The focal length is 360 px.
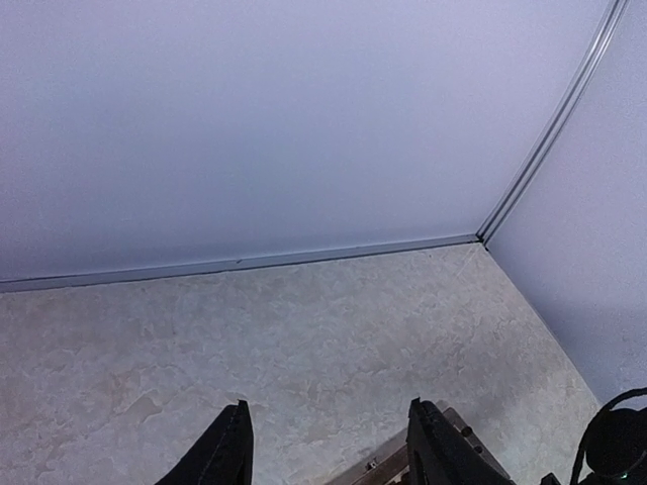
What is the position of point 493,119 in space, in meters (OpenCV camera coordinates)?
(0.320, -0.234, 0.597)

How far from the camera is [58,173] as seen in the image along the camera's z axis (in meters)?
0.345

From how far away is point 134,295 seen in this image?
1.467ft

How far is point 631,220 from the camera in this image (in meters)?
0.548

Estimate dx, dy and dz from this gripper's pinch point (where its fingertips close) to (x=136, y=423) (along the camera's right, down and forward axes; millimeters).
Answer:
(-211, 152, 233)

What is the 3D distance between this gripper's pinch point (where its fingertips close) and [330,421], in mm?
355

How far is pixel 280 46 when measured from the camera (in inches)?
14.36

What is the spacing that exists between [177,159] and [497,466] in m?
0.589

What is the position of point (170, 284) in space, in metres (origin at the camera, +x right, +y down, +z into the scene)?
(-0.223, 0.059, 0.482)

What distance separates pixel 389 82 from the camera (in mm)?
459

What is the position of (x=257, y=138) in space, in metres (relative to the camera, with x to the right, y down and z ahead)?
(-0.087, -0.135, 0.444)

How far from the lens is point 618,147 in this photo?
55.5 cm

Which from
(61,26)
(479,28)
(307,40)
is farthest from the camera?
(479,28)

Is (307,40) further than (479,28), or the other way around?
(479,28)

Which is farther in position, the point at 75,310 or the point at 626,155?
the point at 626,155

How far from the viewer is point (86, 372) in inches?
13.58

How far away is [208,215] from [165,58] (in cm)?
23.8

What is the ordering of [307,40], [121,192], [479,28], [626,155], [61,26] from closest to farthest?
[61,26] < [307,40] < [121,192] < [479,28] < [626,155]

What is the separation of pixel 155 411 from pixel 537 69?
817 mm

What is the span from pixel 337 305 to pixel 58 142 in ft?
1.487

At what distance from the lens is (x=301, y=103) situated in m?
0.433

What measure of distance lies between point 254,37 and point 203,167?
17.8 centimetres

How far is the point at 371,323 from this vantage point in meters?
0.544

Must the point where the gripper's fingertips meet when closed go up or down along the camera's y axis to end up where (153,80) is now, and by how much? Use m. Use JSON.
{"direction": "up", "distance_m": 0.228}

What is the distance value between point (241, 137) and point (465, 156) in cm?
43.2

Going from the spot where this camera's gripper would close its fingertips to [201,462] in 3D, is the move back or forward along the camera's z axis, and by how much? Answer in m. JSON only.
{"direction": "back", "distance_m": 0.031}

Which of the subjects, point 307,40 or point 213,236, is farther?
point 213,236
